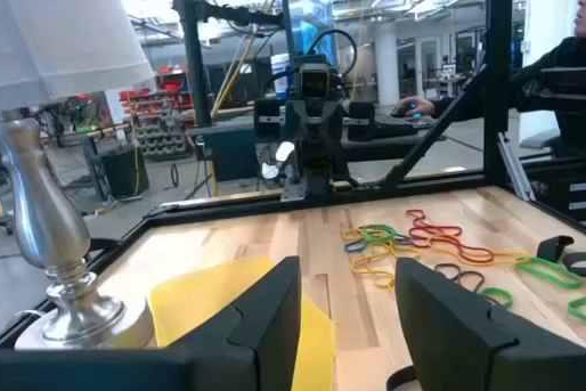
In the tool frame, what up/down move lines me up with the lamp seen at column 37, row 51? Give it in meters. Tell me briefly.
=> It's 0.071 meters up.
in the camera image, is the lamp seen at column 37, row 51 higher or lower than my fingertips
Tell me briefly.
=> In the camera image, the lamp seen at column 37, row 51 appears higher than the fingertips.
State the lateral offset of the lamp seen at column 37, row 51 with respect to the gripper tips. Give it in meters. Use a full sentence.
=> The TCP must translate sideways to align with the lamp seen at column 37, row 51, by 0.207 meters left.
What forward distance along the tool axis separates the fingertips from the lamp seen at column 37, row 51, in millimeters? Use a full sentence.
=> The lamp seen at column 37, row 51 lies ahead of the gripper tips, along the gripper axis, by 182 millimeters.
